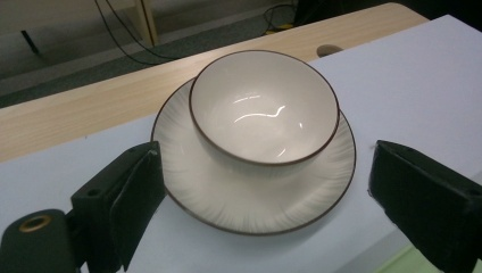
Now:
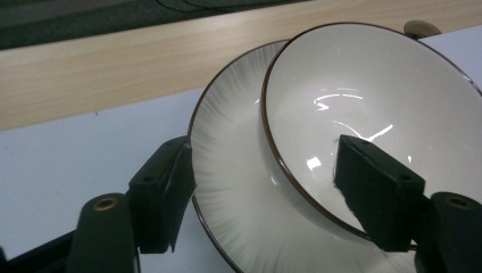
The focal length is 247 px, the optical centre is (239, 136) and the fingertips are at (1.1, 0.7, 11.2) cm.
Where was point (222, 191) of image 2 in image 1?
[182, 172]
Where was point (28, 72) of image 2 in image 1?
[29, 118]
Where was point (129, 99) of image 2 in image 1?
[110, 127]
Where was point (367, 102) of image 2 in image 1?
[265, 98]
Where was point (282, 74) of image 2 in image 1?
[202, 96]
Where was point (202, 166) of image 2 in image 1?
[168, 158]
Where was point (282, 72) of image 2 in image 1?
[201, 94]
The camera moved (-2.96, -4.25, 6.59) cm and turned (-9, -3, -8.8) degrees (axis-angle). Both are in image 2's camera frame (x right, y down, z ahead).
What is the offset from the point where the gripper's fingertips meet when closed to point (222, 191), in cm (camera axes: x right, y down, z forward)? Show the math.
Match in image 1: (182, 172)
Lens distortion: small
With the camera's turn undone = (182, 172) rotated by (9, 3, 8.8) degrees = (194, 125)
Parallax in y = 125 - 191 = -66 px
Pixels from centre = 125 - 136 = -11 px
Depth = (focal length * move down - pixels from centre * move ahead) / parallax = (247 * (-4.25) - (-11) * 6.59) / (-66) = (-1049.75 - (-72.49)) / (-66) = -977.26 / (-66) = 14.8 cm
Right of the camera = (x - centre x) * depth / focal length = (222 - 239) * 14.8 / 247 = -1.0 cm
Down from the camera = (y - centre y) * depth / focal length = (191 - 136) * 14.8 / 247 = 3.3 cm
Offset = (right, down, depth) - fingertips = (-1.0, 3.3, 14.8) - (1.1, 0.7, 11.2) = (-2.1, 2.6, 3.6) cm
If I closed now, would that point be between the fingertips? no
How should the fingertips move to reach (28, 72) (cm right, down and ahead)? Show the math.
Match in image 1: (29, 118)
Lens distortion: small
With the camera's turn undone = (29, 118) rotated by (9, 3, 8.8) degrees = (52, 49)
Parallax in x = 52 - 28 = 24 px
Pixels from centre = 52 - 239 = -187 px
Depth = (focal length * move right - pixels from centre * move ahead) / parallax = (247 * (-2.96) - (-187) * 6.59) / 24 = (-731.12 - (-1232.33)) / 24 = 501.21 / 24 = 20.9 cm
Right of the camera: about -18.1 cm
Down from the camera: about -5.4 cm
Offset = (right, down, depth) - fingertips = (-18.1, -5.4, 20.9) - (1.1, 0.7, 11.2) = (-19.2, -6.1, 9.7) cm
If I closed now, would that point be between the fingertips? no
